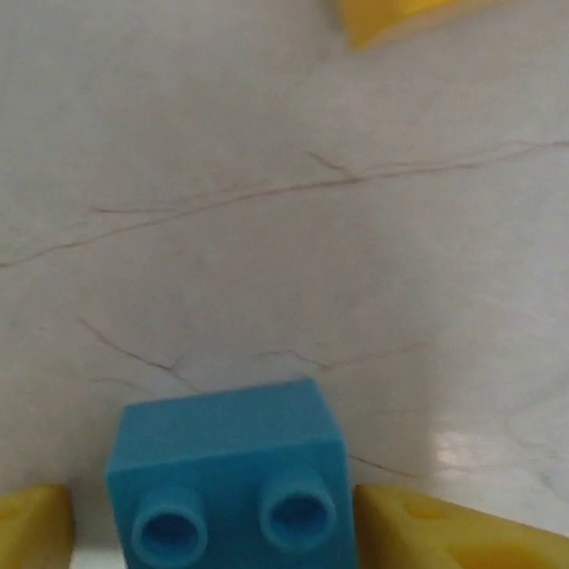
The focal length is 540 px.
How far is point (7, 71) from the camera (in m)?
0.074
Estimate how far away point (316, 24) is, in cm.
7.3
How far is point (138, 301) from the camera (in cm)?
8.3
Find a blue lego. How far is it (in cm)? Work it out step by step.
Pixel: (229, 488)
Endpoints: (119, 533), (349, 507)
Apparent span = √((349 − 119)² + (533 − 507)²) = 231 px
Real span ≈ 3.1 cm
Depth = focal length × real span ÷ apparent span = 540 × 3.1 ÷ 231 = 7.2 cm
